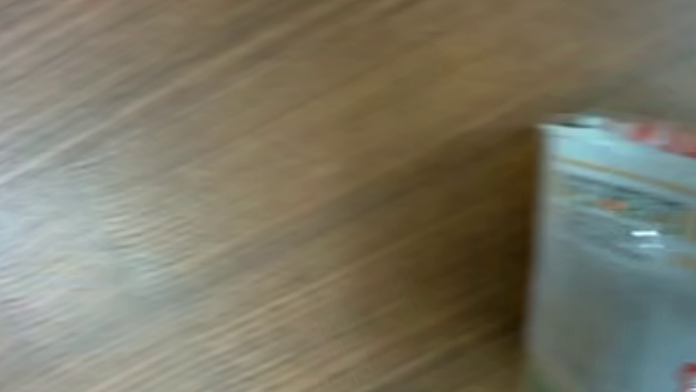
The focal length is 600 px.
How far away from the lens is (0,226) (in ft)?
0.60

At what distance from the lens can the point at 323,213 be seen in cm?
18.2

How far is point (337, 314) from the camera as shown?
0.19m

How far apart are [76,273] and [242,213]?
0.05m

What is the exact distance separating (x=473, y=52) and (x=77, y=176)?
119 mm

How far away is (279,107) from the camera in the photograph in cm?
17.8

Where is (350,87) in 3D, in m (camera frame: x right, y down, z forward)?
(0.002, -0.031, 0.177)

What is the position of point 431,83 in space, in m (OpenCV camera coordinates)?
(0.025, -0.033, 0.177)

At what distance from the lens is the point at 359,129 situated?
0.18 m

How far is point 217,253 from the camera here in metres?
0.18

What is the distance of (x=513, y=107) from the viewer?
0.18 m

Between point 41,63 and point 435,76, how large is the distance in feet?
0.35

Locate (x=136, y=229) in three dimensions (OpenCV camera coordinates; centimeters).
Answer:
(-6.1, 1.0, 18.3)

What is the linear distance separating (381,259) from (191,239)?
5.7 cm

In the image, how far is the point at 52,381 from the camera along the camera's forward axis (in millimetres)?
189

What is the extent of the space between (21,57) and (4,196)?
39mm

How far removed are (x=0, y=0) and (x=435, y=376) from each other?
16.2 centimetres

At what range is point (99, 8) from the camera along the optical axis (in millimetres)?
176
